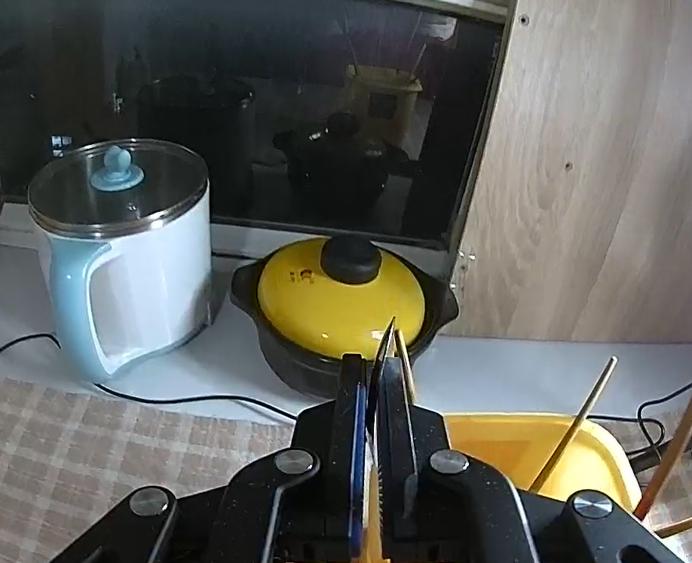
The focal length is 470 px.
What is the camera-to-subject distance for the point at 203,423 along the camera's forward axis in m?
0.362

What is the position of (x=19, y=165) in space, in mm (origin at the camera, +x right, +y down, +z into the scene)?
(-436, -145, 493)

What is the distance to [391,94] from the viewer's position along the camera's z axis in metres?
0.460

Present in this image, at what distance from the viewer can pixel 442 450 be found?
0.268 ft

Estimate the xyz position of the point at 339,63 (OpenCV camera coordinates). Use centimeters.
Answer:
(-0.8, -22.1, 43.9)

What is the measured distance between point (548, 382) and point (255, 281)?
318mm

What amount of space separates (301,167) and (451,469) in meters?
0.472

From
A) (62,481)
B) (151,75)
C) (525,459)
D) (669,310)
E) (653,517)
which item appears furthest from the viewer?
(669,310)

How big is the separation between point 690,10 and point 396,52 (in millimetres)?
316

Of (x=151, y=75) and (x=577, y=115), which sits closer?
(x=577, y=115)

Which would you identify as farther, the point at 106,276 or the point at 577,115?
the point at 577,115

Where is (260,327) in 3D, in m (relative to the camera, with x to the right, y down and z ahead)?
(-0.068, 0.037, 0.367)

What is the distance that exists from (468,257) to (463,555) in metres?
0.399

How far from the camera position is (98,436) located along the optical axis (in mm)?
328

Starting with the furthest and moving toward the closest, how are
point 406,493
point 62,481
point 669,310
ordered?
point 669,310, point 62,481, point 406,493

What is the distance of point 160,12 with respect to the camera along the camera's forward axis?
0.394 meters

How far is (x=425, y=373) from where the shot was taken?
44.7 cm

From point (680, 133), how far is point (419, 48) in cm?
29.2

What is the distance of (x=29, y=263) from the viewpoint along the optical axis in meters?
0.472

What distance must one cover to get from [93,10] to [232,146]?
0.753 ft

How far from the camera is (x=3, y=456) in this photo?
0.284m

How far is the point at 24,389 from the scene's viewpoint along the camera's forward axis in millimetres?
341
